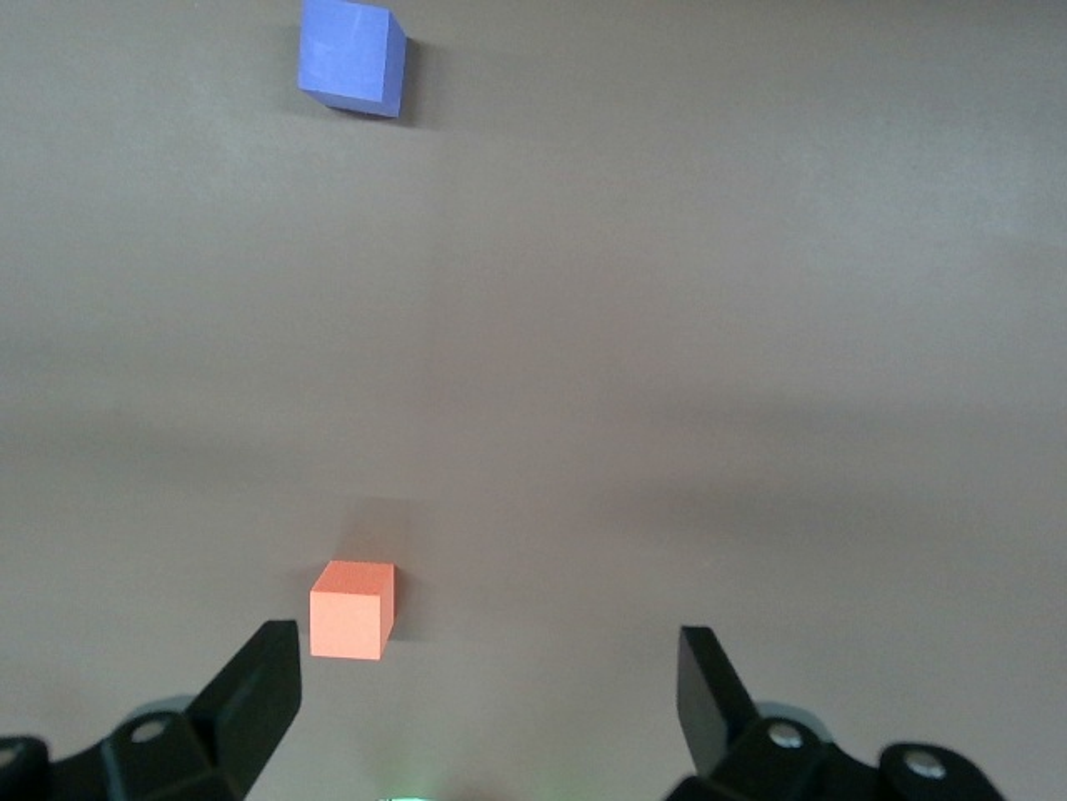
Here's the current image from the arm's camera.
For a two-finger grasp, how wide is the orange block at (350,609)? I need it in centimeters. approximately 7 cm
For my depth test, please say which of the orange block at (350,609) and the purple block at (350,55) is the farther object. the orange block
